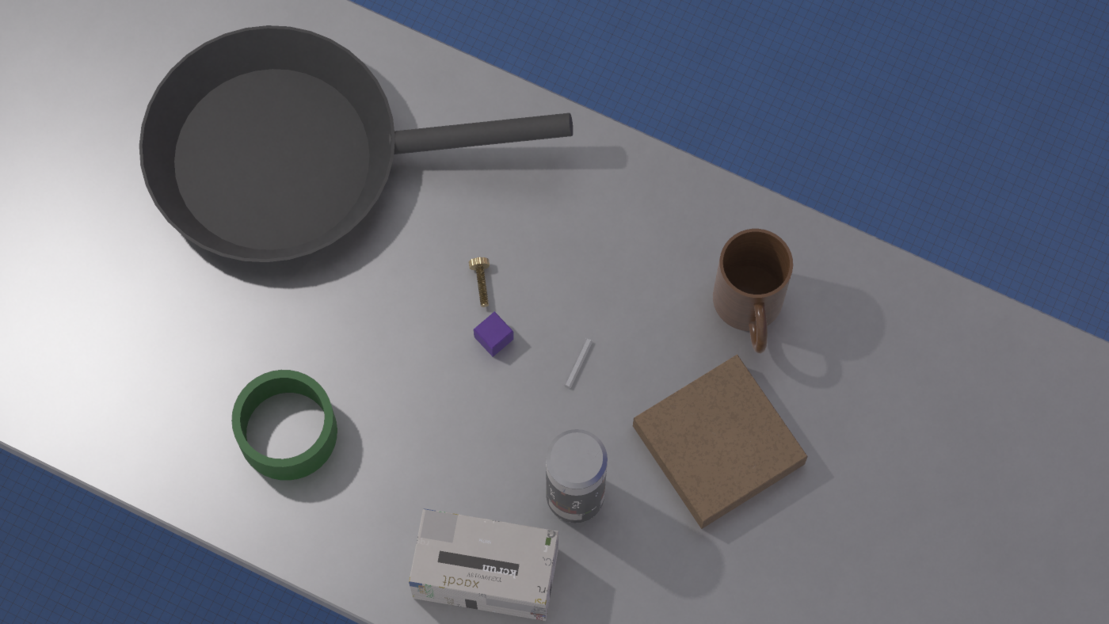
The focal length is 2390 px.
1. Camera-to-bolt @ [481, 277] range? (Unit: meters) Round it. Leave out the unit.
2.2
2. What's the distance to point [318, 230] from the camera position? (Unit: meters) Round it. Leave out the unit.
2.3
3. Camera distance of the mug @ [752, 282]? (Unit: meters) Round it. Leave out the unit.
2.2
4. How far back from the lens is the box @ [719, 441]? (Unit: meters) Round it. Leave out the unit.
2.2
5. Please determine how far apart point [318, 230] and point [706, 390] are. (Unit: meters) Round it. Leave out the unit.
0.4
